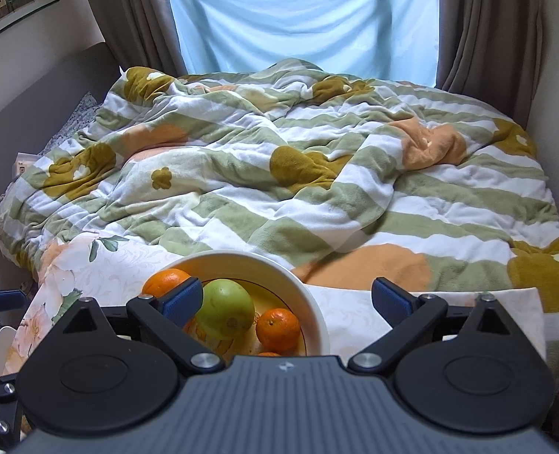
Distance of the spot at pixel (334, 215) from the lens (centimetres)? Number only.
46.2
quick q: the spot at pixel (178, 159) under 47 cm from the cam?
no
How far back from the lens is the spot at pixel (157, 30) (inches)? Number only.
39.6
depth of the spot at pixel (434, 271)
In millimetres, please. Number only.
386
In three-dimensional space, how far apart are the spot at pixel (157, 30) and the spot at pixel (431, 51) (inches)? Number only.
51.8
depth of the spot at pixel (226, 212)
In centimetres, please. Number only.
59.1
